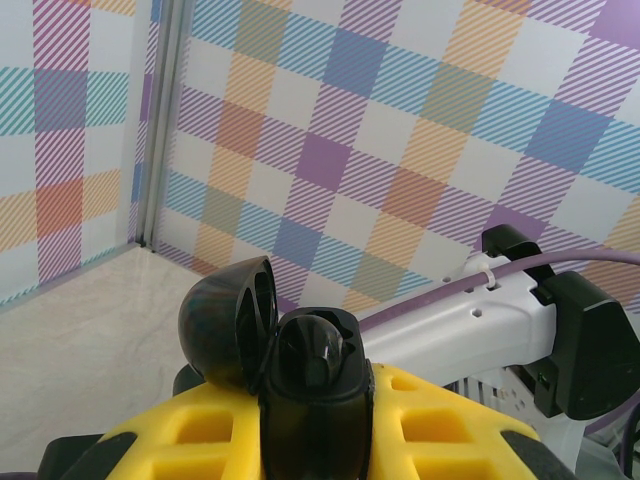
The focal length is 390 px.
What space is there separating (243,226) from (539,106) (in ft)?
1.882

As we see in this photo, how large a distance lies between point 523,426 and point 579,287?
0.194 meters

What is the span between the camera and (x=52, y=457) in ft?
0.768

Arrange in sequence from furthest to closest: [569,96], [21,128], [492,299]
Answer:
[569,96]
[21,128]
[492,299]

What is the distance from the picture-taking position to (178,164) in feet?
2.710

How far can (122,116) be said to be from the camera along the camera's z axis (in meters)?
0.704

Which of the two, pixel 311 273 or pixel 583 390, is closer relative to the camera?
pixel 583 390

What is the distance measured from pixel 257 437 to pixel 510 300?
0.677ft

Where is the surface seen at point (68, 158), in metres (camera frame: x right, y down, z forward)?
(-0.397, -0.134, 0.629)

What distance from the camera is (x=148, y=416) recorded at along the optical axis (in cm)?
6.5

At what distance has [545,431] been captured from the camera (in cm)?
29.7

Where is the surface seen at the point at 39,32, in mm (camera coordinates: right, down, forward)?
(-360, -274, 510)

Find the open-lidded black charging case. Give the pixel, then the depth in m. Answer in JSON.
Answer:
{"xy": [312, 350], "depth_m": 0.069}

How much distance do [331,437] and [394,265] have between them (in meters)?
0.704

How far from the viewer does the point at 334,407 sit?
0.211ft

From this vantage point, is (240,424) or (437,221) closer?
(240,424)

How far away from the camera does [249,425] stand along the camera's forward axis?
0.206 feet

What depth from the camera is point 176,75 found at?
741 millimetres
